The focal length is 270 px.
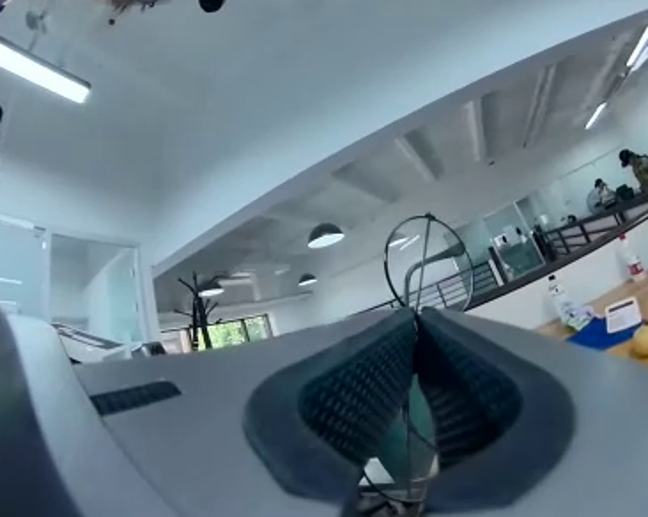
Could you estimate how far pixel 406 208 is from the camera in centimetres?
640.5

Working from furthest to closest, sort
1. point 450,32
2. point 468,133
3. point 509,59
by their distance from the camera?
point 468,133 > point 450,32 > point 509,59

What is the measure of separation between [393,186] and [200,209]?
4.35 metres

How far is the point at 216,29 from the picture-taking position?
181.5 cm

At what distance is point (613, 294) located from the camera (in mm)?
758

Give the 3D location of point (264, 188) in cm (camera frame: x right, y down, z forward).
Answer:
(-47.3, -51.8, 207.5)

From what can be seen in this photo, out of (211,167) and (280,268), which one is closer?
(211,167)

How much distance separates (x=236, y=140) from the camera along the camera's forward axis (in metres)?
2.32

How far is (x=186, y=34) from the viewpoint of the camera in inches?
71.32

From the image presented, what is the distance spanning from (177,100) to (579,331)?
3.62 meters

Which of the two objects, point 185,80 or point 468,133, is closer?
point 185,80

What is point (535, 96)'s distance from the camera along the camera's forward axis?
3.06 m

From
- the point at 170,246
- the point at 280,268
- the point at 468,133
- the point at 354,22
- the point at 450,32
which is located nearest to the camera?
the point at 450,32

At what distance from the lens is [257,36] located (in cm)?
196.2

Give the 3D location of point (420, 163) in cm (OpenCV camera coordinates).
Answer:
(196.7, -194.7, 503.5)

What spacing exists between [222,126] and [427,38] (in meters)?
2.04

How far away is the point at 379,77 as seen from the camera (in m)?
1.54

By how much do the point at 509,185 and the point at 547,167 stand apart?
1044mm

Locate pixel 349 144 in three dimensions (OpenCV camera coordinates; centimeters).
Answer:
(14.3, -74.9, 166.1)

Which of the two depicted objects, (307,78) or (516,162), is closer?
(307,78)

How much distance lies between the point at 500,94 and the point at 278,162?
3.88 meters

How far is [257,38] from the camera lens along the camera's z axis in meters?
1.98

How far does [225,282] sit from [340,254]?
9.856 feet
